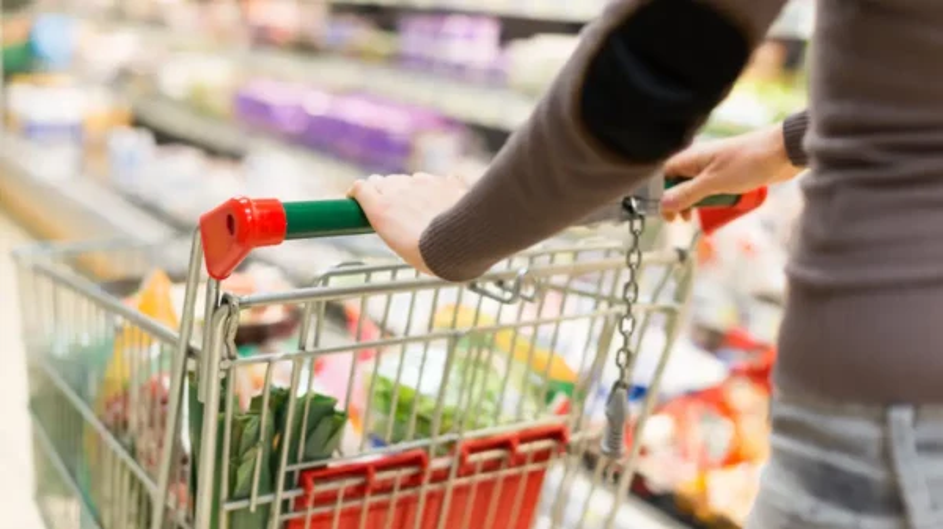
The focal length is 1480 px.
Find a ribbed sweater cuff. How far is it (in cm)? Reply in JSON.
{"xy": [796, 138], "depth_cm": 137.5}
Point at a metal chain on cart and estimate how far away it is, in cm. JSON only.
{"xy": [626, 336], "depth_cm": 135.0}
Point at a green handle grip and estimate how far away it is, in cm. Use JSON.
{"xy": [357, 222], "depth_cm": 124.4}
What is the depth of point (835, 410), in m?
1.064
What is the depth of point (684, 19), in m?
1.007
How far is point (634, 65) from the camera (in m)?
1.017
